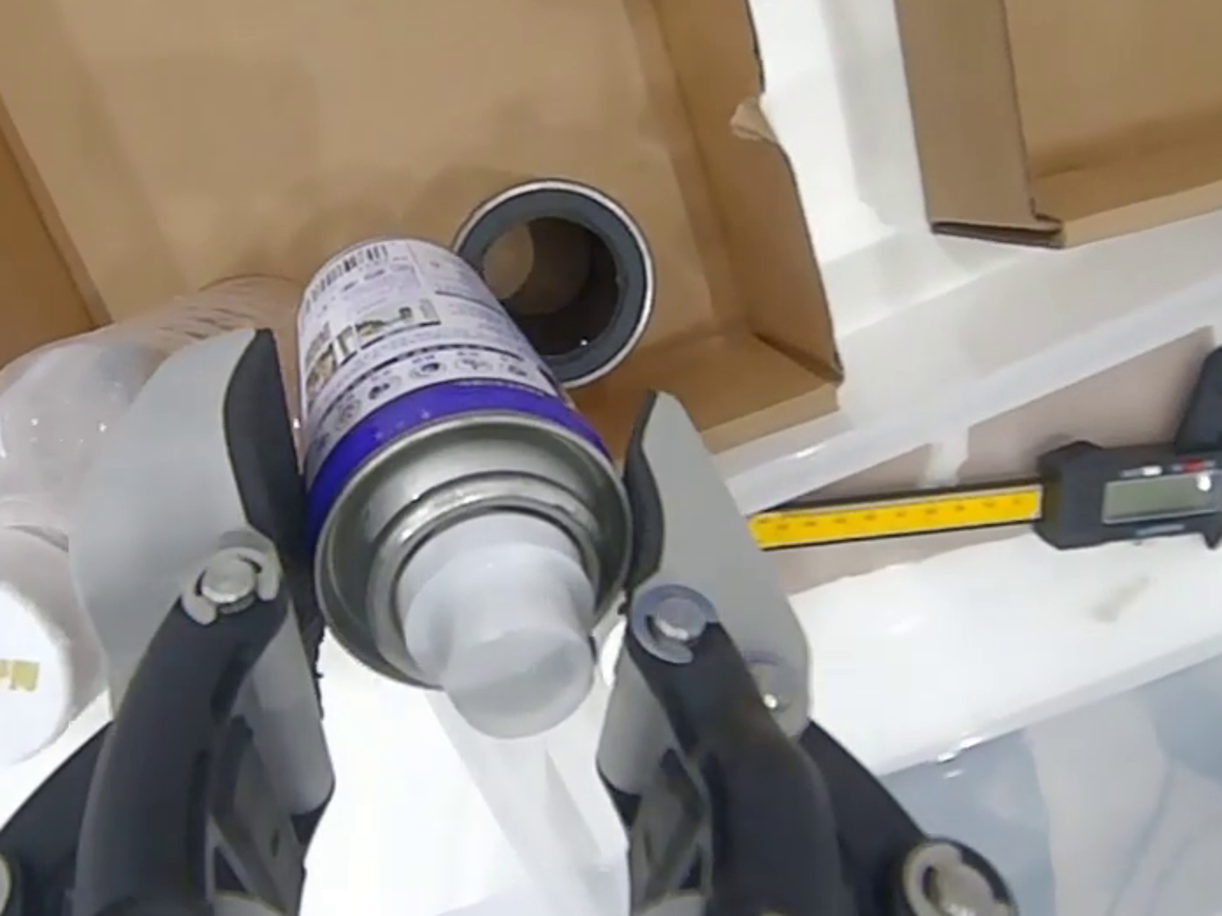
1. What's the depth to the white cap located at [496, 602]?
approximately 9.9 centimeters
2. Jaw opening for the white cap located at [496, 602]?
approximately 2.3 centimeters
